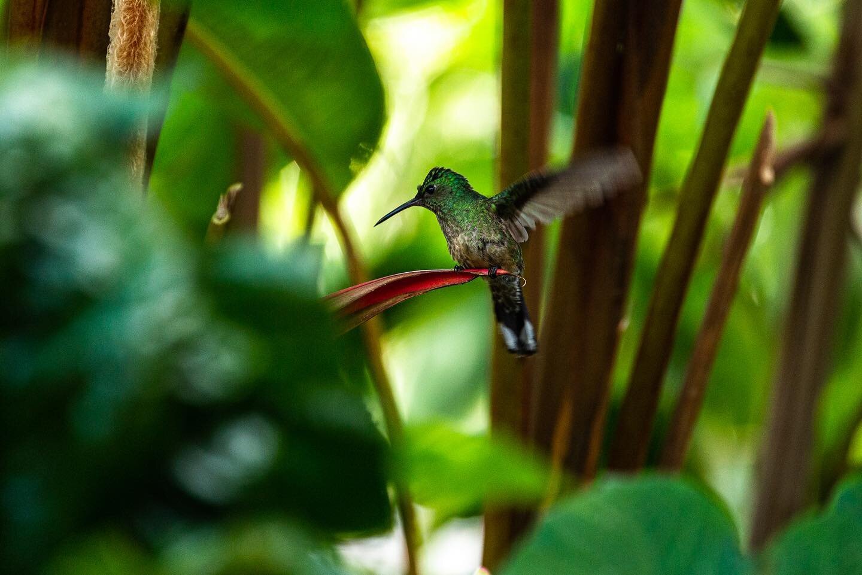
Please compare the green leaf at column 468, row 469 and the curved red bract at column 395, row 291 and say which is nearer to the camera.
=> curved red bract
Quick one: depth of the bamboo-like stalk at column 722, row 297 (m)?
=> 0.583
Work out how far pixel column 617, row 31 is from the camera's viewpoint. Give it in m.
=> 0.516
